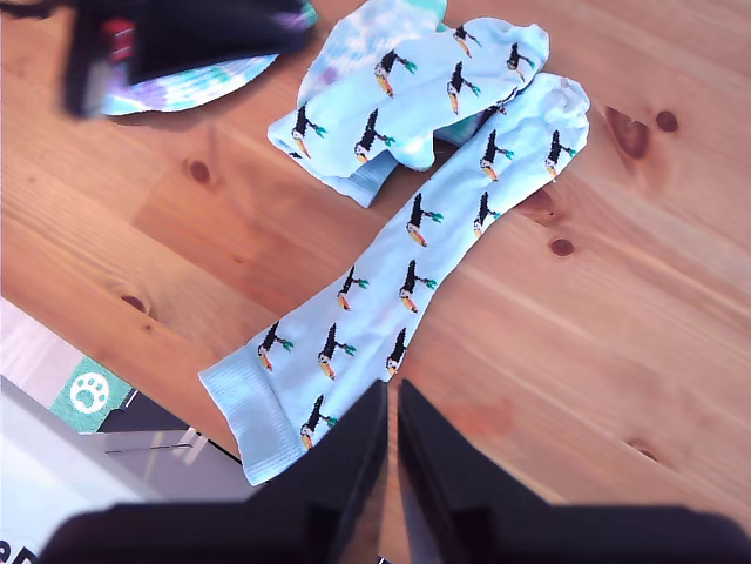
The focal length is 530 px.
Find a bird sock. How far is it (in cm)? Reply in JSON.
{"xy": [283, 388], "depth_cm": 32.0}
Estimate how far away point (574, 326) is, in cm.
33.0
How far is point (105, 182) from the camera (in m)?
0.367
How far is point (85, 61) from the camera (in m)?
0.199
